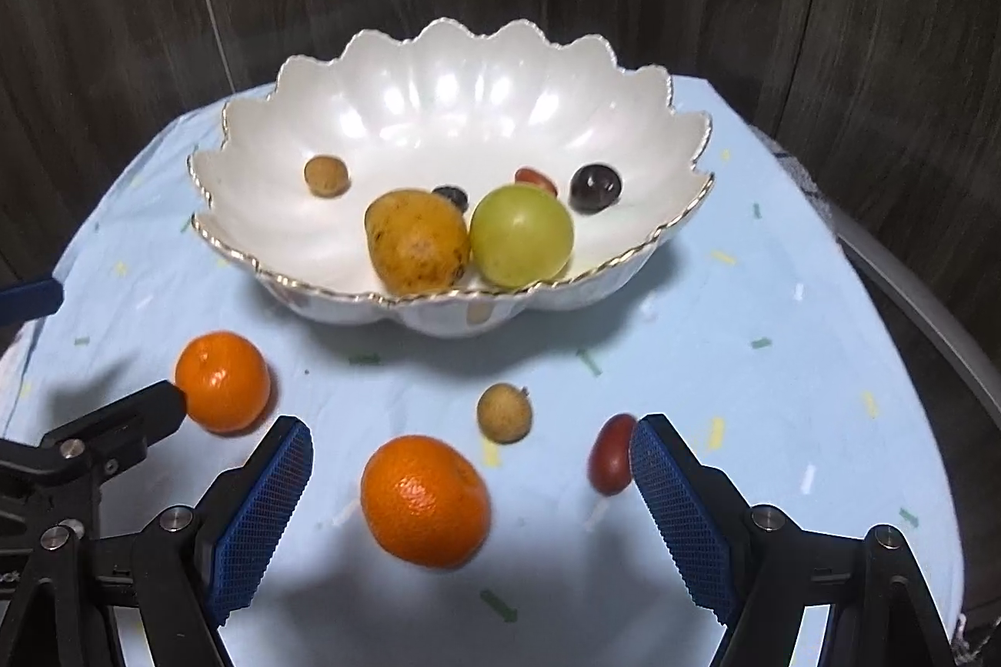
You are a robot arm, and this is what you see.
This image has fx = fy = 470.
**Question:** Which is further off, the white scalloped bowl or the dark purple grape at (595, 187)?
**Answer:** the white scalloped bowl

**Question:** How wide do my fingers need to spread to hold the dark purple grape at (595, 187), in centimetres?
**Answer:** approximately 2.9 centimeters

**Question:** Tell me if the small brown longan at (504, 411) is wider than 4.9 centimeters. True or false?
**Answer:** false

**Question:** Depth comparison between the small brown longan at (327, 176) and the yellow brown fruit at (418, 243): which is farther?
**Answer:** the small brown longan

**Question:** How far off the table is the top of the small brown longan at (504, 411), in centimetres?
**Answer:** approximately 1.6 centimeters

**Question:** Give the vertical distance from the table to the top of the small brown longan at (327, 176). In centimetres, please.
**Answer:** approximately 3.0 centimeters

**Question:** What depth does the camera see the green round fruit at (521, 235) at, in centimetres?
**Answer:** approximately 20.1 centimeters

